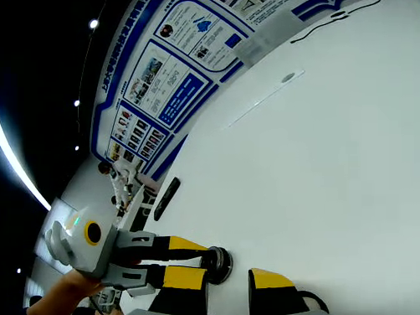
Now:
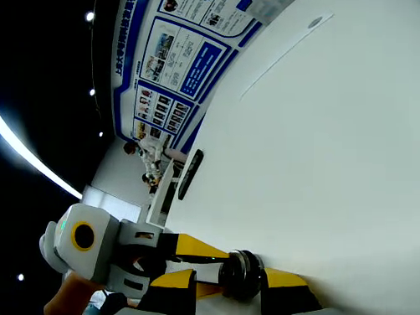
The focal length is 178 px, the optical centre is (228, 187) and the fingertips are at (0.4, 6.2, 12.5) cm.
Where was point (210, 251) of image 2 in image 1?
[194, 246]
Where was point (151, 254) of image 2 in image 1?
[146, 253]
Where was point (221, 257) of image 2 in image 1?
[202, 250]
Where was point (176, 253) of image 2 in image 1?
[168, 249]
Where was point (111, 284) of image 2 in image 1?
[109, 278]
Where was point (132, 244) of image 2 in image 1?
[130, 246]
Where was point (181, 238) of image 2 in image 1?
[172, 239]
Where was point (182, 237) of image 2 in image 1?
[173, 238]
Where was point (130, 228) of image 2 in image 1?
[127, 234]
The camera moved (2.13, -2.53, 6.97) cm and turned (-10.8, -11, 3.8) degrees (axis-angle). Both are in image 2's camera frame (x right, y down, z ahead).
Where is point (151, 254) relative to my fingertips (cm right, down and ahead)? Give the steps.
Same point in image 1: (146, 253)
Lens distortion: large, but it has little effect on this depth
Corrected for the turn = (146, 253) rotated by (10.8, 11, -3.8) degrees = (190, 218)
Parallax in x = 190 - 151 = 39 px
Pixels from centre = 190 - 228 = -38 px
Depth = (focal length * move right - pixels from centre * move ahead) / parallax = (178 * 2.13 - (-38) * 6.97) / 39 = (379.14 - (-264.86)) / 39 = 644 / 39 = 16.5 cm
Right of the camera ≈ -8.2 cm
Down from the camera ≈ 7.0 cm
From the fingertips = (right, down, depth) - fingertips = (-8.2, 7.0, 16.5) - (0.4, 6.2, 12.5) = (-8.6, 0.8, 4.0) cm
Would closing now pinch that exact spot? no
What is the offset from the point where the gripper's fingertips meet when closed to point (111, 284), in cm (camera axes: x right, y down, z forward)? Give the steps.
Same point in image 1: (109, 278)
Lens distortion: too large to triangulate
Depth by eye ≈ 13.2 cm
Right of the camera ≈ -12.0 cm
Down from the camera ≈ 9.9 cm
From the fingertips = (right, down, depth) - fingertips = (-12.0, 9.9, 13.2) - (0.4, 6.2, 12.5) = (-12.4, 3.7, 0.7) cm
Would closing now pinch that exact spot? no
